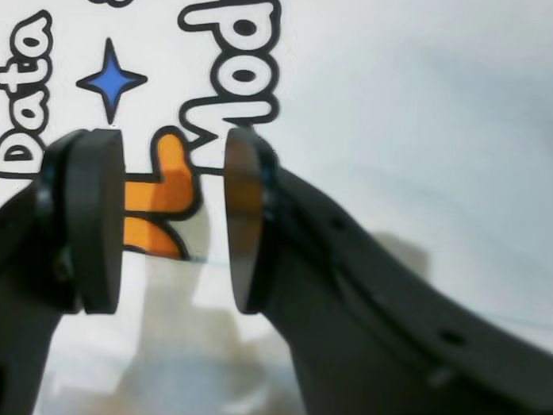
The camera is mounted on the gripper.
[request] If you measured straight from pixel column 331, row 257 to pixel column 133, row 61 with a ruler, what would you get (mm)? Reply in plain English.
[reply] About 114 mm, straight-line.
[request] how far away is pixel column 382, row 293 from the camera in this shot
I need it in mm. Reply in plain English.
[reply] Roughly 66 mm.
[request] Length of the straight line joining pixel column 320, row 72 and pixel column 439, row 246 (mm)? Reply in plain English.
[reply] roughly 62 mm
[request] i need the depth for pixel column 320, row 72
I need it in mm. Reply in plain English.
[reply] It's about 138 mm away.
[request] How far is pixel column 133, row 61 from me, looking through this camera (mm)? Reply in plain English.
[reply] Roughly 149 mm.
